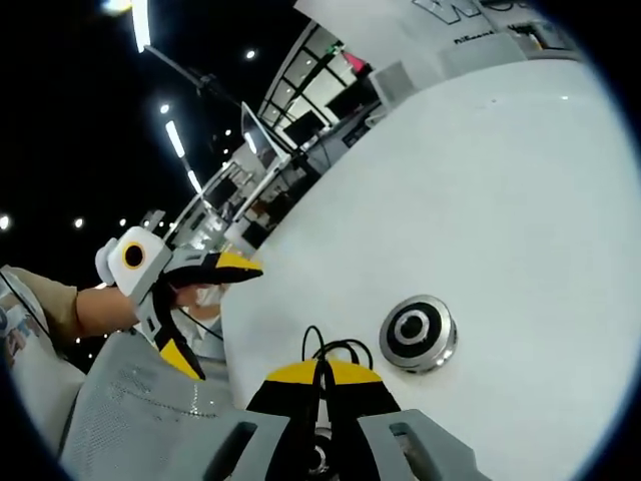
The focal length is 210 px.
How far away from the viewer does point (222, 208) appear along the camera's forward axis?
9.730 feet

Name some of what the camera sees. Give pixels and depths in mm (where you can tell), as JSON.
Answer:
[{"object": "black ring strand", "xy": [319, 334]}, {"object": "wheel", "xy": [418, 332], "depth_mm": 95}]

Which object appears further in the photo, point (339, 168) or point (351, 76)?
point (351, 76)

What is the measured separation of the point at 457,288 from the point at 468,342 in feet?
0.12

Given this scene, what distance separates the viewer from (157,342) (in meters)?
0.14

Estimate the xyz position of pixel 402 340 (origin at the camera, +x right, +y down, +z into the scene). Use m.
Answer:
(0.041, 0.043, 0.098)

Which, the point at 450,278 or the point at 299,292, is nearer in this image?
the point at 450,278

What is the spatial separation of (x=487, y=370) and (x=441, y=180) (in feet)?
0.62

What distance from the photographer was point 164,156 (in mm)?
2316

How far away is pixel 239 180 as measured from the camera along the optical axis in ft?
12.27

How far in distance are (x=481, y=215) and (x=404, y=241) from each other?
0.07m

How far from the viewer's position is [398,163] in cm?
29.9

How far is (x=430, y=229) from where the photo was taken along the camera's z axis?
0.530 feet

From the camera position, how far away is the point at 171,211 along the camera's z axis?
3.66 m

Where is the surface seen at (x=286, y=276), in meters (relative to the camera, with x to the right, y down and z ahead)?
(-0.051, 0.028, 0.298)

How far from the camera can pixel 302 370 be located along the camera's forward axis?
3.40 inches

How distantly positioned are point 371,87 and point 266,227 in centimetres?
244.2

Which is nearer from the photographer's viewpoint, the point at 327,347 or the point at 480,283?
the point at 480,283
